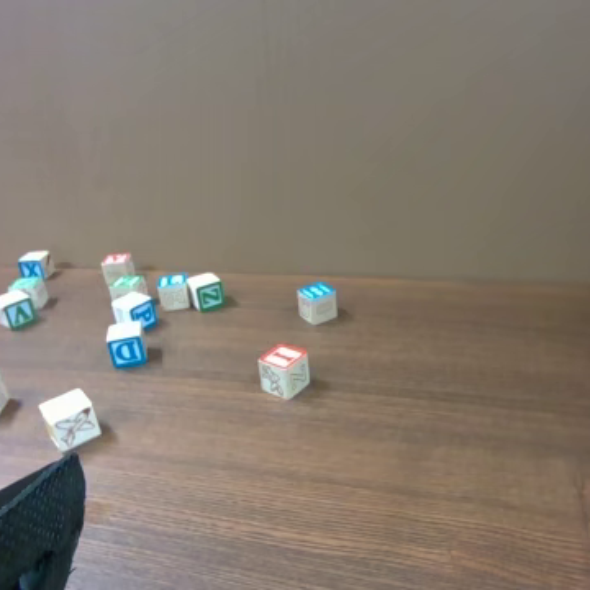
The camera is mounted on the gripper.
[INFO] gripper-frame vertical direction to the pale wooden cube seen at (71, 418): down
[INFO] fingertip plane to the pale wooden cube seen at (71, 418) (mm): 232
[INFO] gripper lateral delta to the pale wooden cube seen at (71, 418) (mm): 193 to the left
